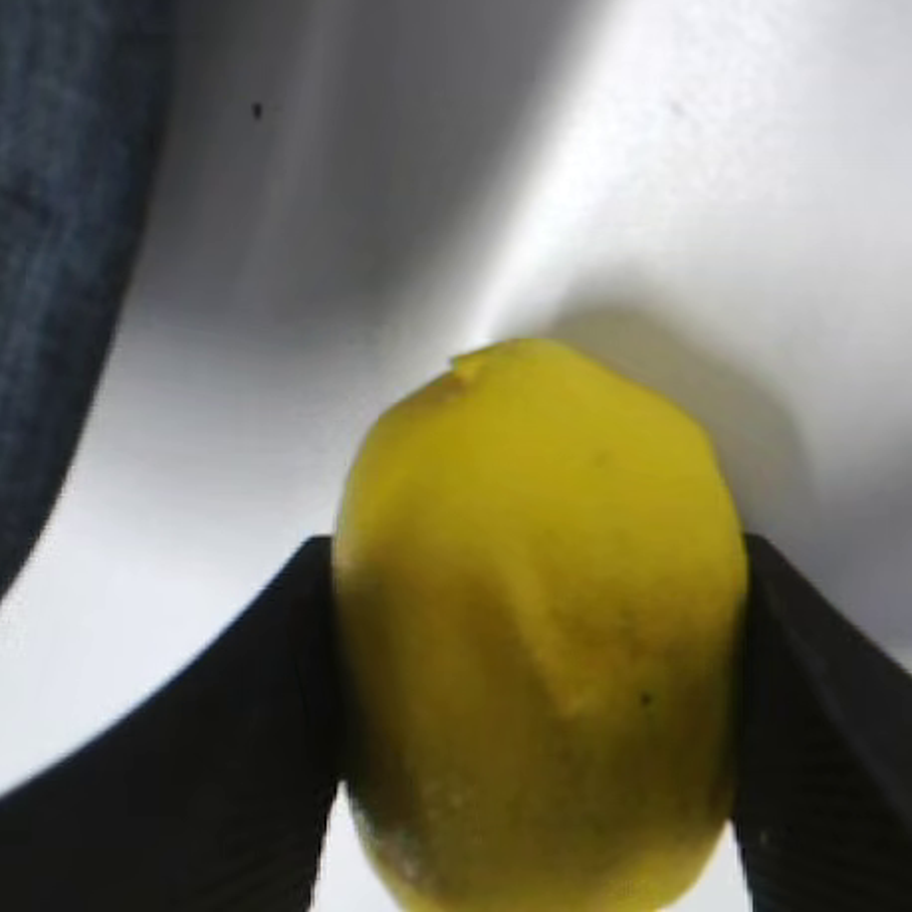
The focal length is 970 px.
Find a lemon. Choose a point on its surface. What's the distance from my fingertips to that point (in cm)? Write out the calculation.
Where the fingertips would meet: at (532, 602), depth ~ 12.1 cm
Lemon: at (540, 558), depth ~ 10.0 cm
Forward = object depth - fingertip depth = 10.0 - 12.1 = -2.1 cm
Right of the fingertips ~ 0.1 cm
Down from the fingertips ~ -0.9 cm
Total distance = sqrt(forward**2 + right**2 + down**2) = sqrt((-2.1)**2 + 0.1**2 + (-0.9)**2) = 2.3 cm
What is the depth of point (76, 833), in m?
0.063
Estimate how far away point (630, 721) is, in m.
0.098
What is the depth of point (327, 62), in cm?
13.6
